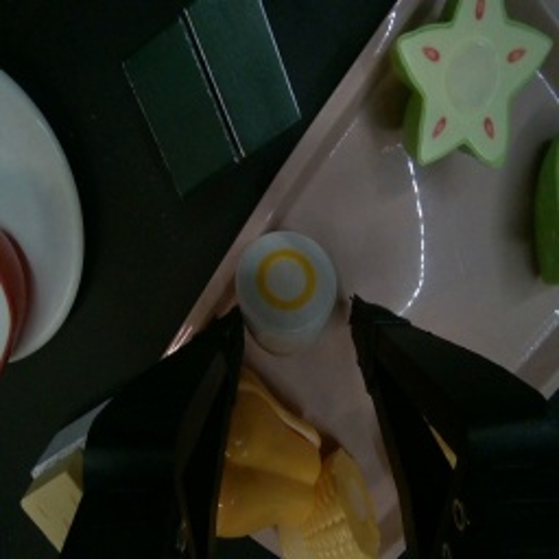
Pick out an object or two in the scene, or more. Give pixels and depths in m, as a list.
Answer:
- pale plate (435, 230): 0.156 m
- green star-shaped slice (468, 90): 0.114 m

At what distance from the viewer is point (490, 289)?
161 mm

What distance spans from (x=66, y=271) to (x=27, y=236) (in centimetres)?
2.0

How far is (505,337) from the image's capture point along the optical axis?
0.165 m

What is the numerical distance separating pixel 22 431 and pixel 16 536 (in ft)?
0.180

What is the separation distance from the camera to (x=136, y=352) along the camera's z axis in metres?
0.163

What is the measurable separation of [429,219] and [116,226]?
0.459ft

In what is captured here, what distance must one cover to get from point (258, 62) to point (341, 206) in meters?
0.064

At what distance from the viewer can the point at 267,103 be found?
0.108 m

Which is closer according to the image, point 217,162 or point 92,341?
point 217,162

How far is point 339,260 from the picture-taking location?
0.516 ft

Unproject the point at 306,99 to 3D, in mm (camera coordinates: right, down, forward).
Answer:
(12, -57, 142)

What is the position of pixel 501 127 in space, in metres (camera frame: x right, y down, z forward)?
(0.077, -0.039, 0.117)

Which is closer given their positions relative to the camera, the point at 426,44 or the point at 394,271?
the point at 426,44

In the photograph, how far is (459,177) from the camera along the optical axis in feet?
0.496

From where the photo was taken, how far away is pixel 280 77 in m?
0.106

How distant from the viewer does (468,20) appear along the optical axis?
11.1cm

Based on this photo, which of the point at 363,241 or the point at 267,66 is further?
the point at 363,241
